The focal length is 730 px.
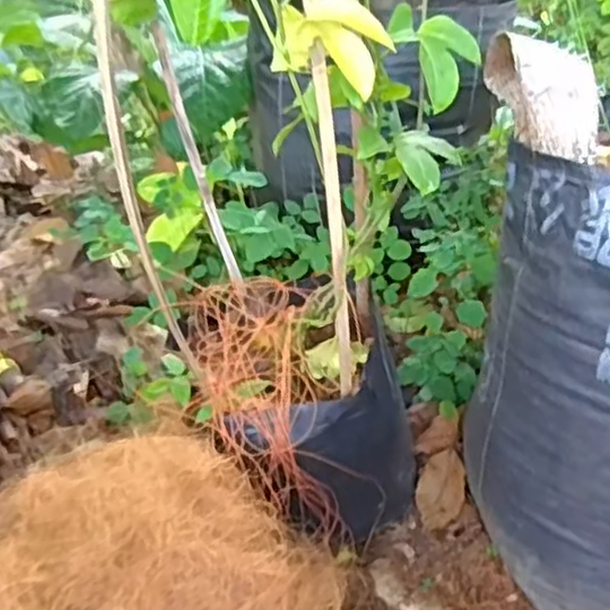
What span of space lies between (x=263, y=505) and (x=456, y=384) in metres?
0.315

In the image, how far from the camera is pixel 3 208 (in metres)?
1.403

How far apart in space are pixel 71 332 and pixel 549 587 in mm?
689

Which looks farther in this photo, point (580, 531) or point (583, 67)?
point (580, 531)

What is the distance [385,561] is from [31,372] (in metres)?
0.517

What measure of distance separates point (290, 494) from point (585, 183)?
0.375m

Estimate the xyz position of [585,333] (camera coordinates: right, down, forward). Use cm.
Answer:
(22.5, 2.3, 56.0)

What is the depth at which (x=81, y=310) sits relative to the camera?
3.419 ft

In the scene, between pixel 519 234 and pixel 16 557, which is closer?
pixel 16 557

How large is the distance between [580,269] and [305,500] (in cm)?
33.2

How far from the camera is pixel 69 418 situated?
3.079 ft

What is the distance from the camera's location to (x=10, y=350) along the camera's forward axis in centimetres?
97.3

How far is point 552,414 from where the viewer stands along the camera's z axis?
23.93 inches

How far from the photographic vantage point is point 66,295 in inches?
42.01

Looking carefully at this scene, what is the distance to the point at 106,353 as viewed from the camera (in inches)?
38.89

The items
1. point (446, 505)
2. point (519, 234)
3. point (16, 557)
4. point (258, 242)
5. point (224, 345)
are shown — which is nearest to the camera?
point (16, 557)

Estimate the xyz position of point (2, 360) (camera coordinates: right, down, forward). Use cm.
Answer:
(-36.6, 7.3, 95.9)

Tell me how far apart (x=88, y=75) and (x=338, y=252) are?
81.5 cm

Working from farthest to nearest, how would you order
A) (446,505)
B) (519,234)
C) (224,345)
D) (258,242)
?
(258,242), (446,505), (224,345), (519,234)

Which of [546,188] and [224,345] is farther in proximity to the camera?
[224,345]

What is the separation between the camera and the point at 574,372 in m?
0.577

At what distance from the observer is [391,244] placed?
94.3 centimetres

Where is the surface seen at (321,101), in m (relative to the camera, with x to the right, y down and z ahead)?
(0.014, -0.135, 0.509)
